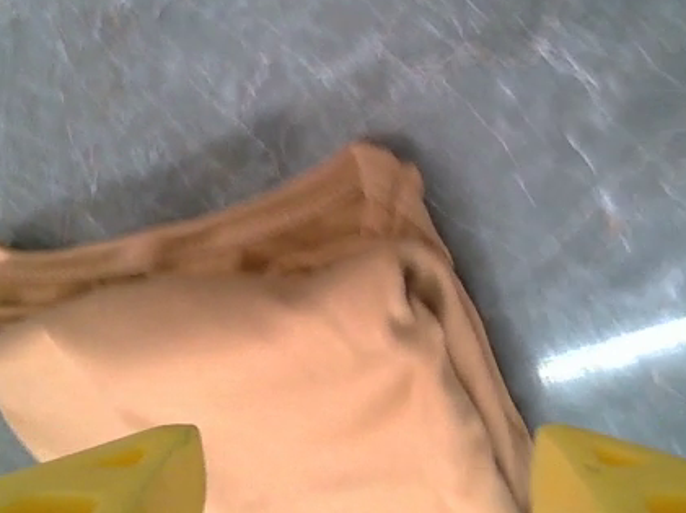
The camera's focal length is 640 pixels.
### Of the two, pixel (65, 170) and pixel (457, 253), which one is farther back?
pixel (65, 170)

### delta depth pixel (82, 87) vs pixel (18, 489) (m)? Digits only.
0.135

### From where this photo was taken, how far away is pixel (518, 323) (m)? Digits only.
0.196

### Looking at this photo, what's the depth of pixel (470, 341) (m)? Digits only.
0.181

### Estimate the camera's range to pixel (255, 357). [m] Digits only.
0.176

